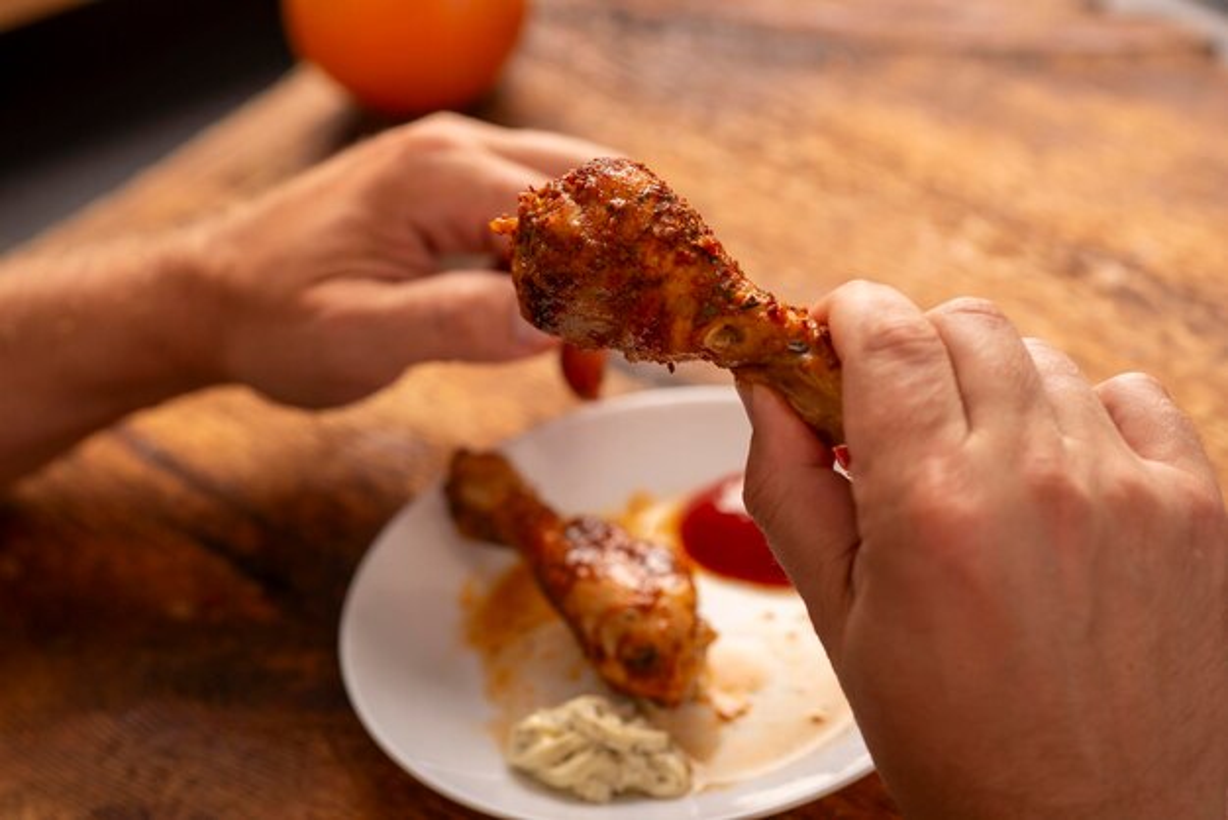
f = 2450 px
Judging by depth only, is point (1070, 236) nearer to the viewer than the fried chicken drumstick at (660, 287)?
no
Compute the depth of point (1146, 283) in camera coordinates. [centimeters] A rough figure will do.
91
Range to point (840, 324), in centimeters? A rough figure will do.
62
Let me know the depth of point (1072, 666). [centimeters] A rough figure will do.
59
